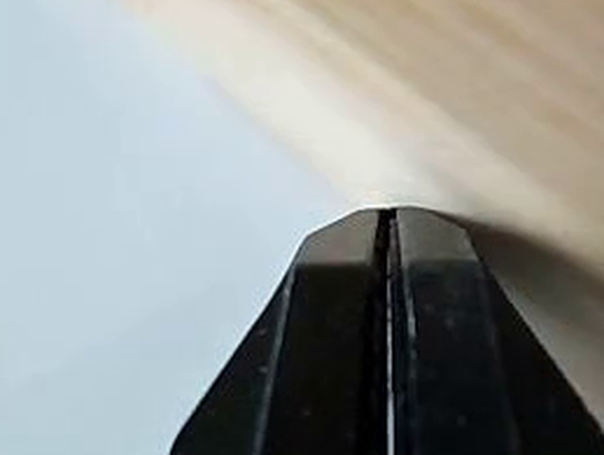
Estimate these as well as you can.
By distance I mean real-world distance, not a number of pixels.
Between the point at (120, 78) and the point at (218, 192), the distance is 1.2 inches.
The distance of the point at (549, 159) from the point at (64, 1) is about 3.9 inches.
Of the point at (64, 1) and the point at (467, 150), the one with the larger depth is the point at (64, 1).
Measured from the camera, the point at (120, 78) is 4.9 inches away.
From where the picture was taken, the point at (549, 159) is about 3.1 inches away.
